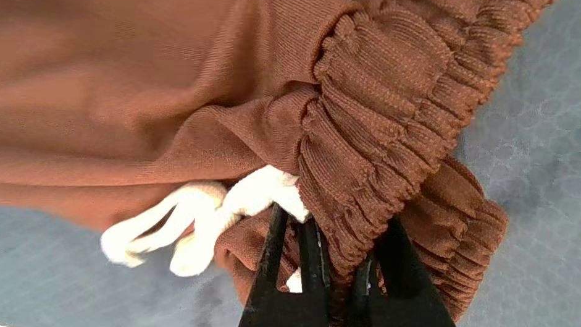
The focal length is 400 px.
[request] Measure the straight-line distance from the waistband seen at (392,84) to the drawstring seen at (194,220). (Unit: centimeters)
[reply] approx. 8.8 centimeters
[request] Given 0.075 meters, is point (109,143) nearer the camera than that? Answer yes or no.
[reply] no
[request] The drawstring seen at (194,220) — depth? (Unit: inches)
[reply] approx. 5.8 inches
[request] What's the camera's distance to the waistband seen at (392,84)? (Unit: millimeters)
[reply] approx. 99 millimeters
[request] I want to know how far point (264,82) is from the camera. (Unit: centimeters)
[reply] approx. 12.6 centimeters
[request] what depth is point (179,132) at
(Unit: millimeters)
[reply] approx. 134 millimeters
